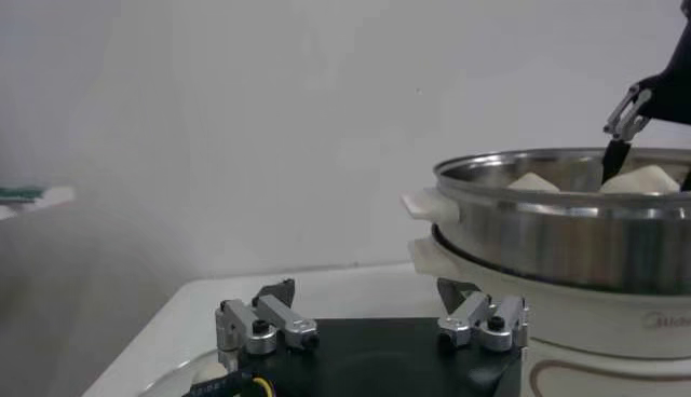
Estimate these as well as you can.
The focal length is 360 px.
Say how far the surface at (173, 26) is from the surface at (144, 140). 7.7 inches
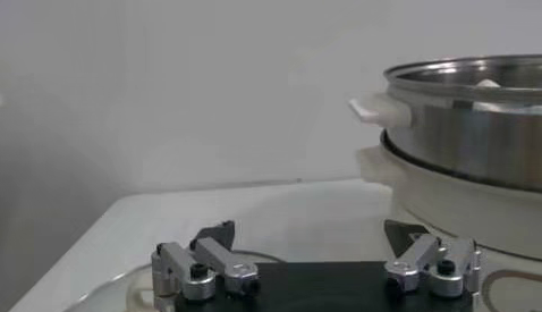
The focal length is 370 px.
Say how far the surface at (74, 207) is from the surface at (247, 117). 14.3 inches
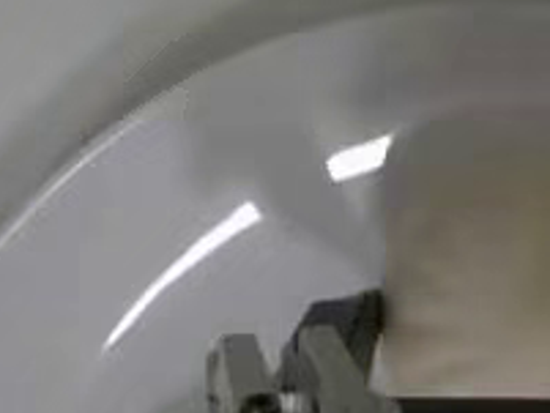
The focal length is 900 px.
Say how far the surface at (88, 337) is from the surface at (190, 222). 1.5 inches
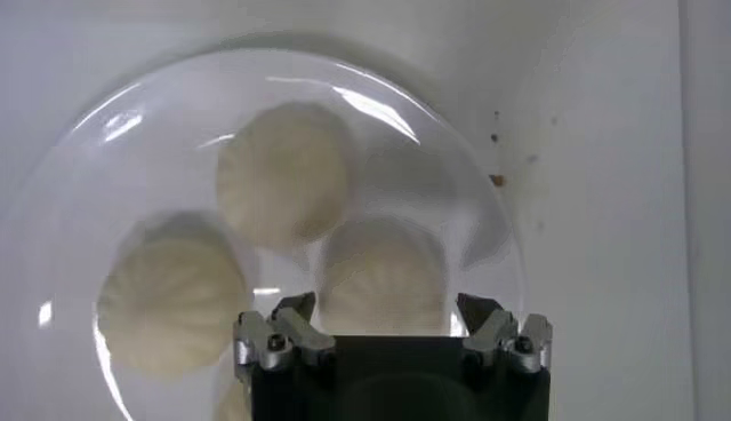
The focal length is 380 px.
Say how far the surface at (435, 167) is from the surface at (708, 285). 8.8 inches
